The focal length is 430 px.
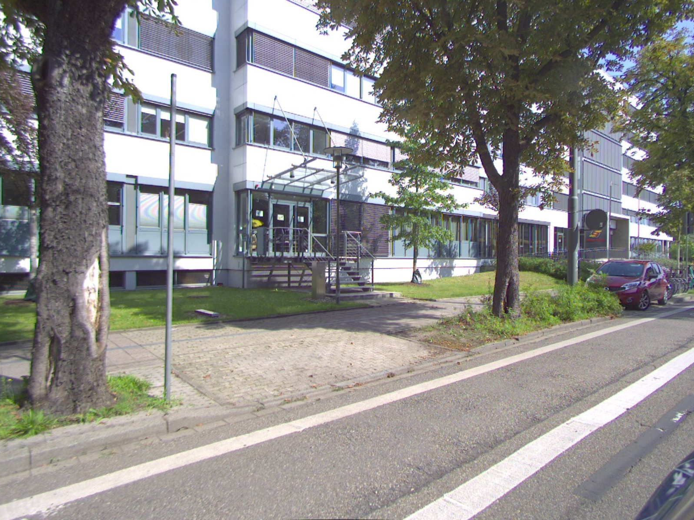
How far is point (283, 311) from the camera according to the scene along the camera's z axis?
10.6 metres

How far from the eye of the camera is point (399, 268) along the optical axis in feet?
74.5

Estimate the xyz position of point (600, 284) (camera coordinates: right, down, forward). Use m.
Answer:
(7.32, 0.69, 12.51)

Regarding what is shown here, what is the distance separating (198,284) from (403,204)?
9.20 metres

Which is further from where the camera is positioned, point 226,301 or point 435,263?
point 435,263

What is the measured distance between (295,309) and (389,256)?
11779 millimetres

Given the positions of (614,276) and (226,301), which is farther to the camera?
(614,276)

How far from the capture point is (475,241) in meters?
27.4

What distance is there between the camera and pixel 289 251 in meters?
18.3

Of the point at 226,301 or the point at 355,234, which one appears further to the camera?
the point at 355,234

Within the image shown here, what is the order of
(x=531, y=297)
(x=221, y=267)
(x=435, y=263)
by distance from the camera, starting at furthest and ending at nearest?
(x=435, y=263)
(x=221, y=267)
(x=531, y=297)

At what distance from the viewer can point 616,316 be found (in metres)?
11.4

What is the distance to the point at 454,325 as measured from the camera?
9.00m

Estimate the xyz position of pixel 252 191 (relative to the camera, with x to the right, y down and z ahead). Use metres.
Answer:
(-4.05, -2.81, 18.36)

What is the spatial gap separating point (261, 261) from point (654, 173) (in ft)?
87.0

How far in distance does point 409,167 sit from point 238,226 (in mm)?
7569

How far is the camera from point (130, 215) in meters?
15.7

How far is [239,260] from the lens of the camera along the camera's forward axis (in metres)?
17.4

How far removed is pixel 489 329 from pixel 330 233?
1179 cm

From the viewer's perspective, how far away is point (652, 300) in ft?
50.9

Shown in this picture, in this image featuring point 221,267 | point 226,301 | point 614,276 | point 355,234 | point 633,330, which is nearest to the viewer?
point 633,330

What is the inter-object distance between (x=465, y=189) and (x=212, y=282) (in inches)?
636

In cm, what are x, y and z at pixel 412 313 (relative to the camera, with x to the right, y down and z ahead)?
(164, 130, 1084)
